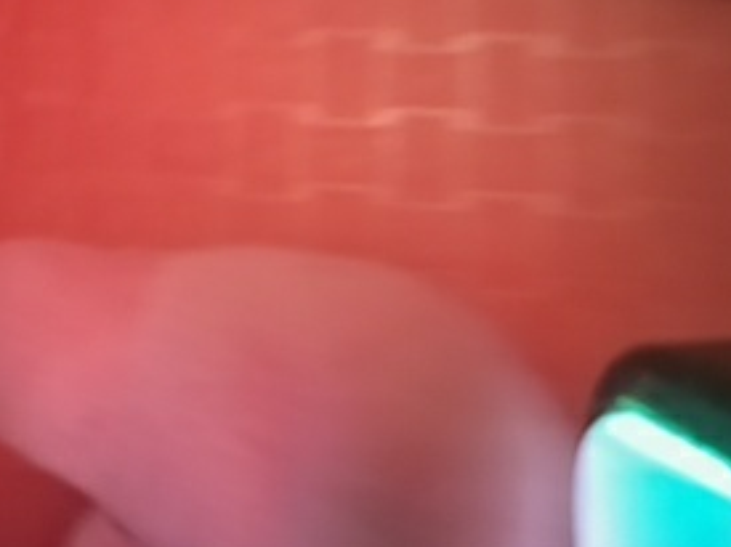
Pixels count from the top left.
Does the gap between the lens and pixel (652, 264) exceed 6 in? No
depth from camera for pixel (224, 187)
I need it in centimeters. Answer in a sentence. The distance between the lens and pixel (224, 187) is 9.5 cm.
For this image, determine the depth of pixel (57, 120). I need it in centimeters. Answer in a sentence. In camera coordinates, pixel (57, 120) has a depth of 9.5 cm.
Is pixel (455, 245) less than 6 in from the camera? Yes
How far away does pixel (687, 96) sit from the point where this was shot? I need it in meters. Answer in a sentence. Pixel (687, 96) appears at a camera distance of 0.095 m.
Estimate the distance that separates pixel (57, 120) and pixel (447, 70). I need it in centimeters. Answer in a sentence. A straight line from pixel (57, 120) to pixel (447, 70) would be 4.4 cm long.
